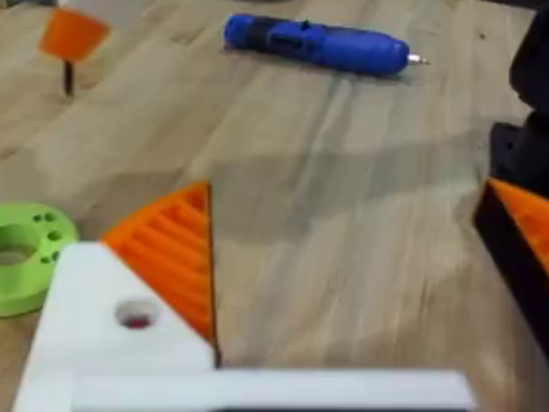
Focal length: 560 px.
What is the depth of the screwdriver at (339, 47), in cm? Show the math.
Physical size ≈ 23.9 cm
Edges: (226, 32), (427, 60)
Size in pixels = √((427 − 226)² + (60 − 32)²) = 203 px
Distance from the camera = focal length × physical size / size in pixels = 560 × 23.9 / 203 = 65.9 cm
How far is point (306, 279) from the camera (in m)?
0.382
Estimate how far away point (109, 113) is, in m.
0.528
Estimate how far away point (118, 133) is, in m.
0.503
